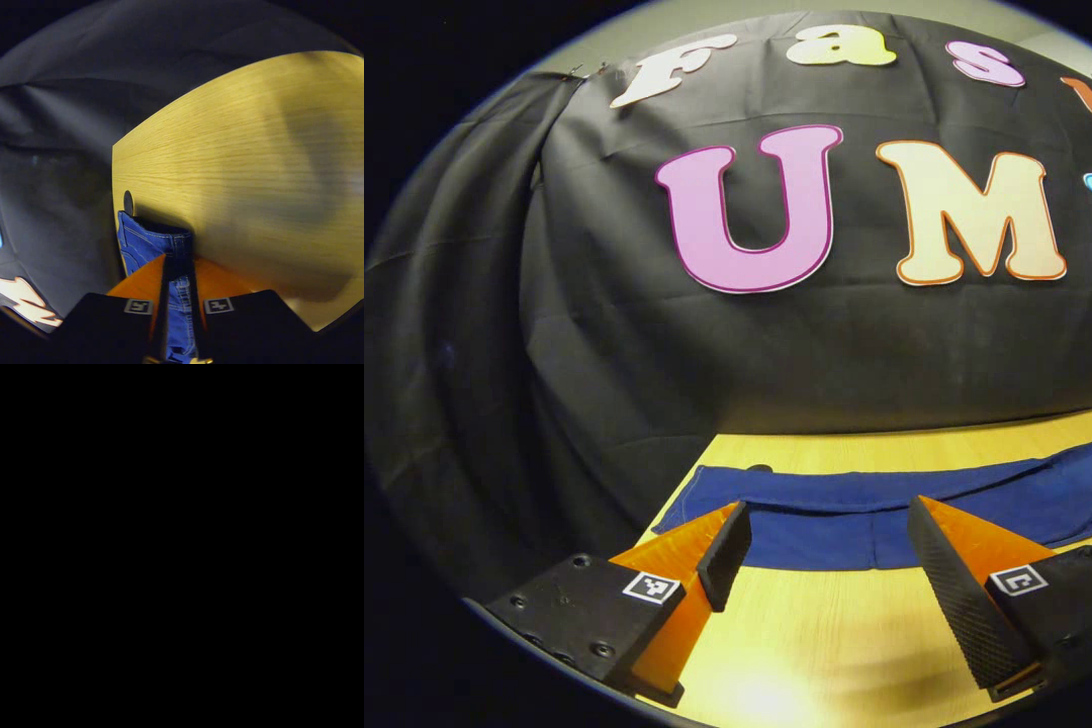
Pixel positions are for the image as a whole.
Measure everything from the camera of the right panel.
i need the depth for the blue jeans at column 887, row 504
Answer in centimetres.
33.8 cm
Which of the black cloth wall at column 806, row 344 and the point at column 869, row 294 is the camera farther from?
The black cloth wall at column 806, row 344
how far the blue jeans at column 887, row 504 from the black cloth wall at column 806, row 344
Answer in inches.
11.7 in
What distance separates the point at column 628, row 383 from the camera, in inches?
25.4 in
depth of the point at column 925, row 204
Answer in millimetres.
339 mm
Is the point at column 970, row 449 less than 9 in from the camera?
Nope
